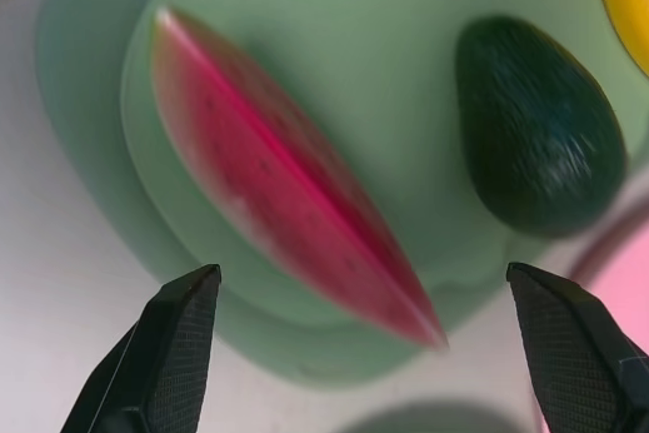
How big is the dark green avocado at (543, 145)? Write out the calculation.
Physical size ≈ 9.0 cm
Opposite edges: (511, 18), (566, 236)
Apparent size = √((566 - 511)² + (236 - 18)²) = 225 px
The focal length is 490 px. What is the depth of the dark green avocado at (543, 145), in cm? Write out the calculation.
Distance = focal length × physical size / apparent size = 490 × 9.0 / 225 = 19.6 cm
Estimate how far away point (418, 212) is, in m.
0.222
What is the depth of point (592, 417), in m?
0.087
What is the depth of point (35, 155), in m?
0.176
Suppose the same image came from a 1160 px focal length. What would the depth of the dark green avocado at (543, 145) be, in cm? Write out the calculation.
Distance = focal length × physical size / apparent size = 1160 × 9.0 / 225 = 46.4 cm
